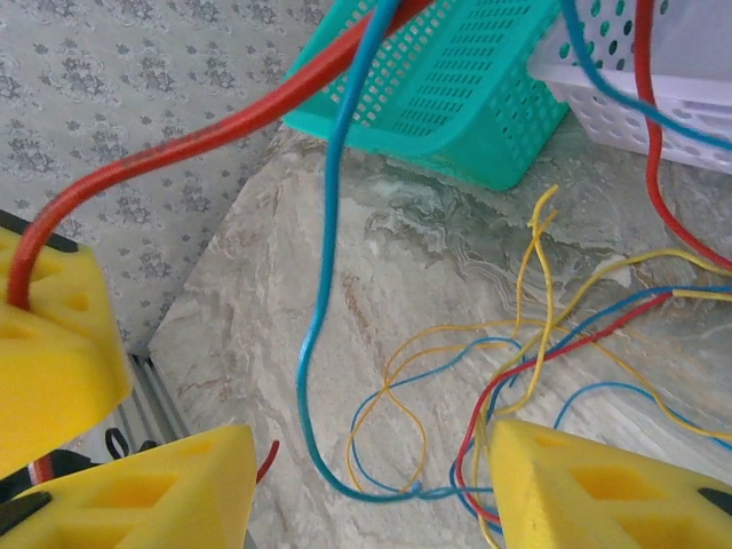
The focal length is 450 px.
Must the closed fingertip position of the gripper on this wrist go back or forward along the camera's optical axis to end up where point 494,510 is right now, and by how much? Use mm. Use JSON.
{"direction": "forward", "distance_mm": 149}

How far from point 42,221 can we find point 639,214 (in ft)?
0.930

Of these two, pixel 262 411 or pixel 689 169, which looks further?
pixel 262 411

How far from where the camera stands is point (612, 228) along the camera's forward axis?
0.266 meters

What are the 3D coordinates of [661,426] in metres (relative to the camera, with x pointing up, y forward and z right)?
(-0.072, 0.210, 0.139)

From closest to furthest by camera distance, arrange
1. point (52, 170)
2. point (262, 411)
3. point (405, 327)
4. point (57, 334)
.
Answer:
point (57, 334) → point (405, 327) → point (262, 411) → point (52, 170)

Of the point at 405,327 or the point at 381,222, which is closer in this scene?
the point at 405,327

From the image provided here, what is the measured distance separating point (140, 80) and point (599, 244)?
59.4cm

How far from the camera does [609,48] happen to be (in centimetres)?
27.7

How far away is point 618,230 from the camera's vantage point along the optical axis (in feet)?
0.862

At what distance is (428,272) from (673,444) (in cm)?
18.8

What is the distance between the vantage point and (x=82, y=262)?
10.0cm

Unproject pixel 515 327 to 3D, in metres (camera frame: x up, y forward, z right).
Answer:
(-0.033, 0.279, 0.092)

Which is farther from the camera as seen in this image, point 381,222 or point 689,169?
point 381,222

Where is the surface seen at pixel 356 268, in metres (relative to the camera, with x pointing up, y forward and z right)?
(0.006, 0.405, -0.010)

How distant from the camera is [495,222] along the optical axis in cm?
32.4

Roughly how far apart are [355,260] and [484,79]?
0.212 metres

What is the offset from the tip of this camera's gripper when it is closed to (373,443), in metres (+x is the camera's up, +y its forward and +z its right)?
(-0.082, 0.219, 0.003)

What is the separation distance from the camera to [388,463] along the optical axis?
0.298m

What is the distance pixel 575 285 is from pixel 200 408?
0.392 meters

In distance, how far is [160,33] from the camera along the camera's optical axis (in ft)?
1.916

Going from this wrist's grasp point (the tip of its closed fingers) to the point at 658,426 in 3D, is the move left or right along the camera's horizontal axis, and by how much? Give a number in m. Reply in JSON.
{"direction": "right", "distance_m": 0.137}

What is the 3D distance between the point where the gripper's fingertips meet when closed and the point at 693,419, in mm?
188

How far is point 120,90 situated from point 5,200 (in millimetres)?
195

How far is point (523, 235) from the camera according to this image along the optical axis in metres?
0.305

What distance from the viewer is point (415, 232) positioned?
0.373m

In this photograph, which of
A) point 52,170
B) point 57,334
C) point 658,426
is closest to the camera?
point 57,334
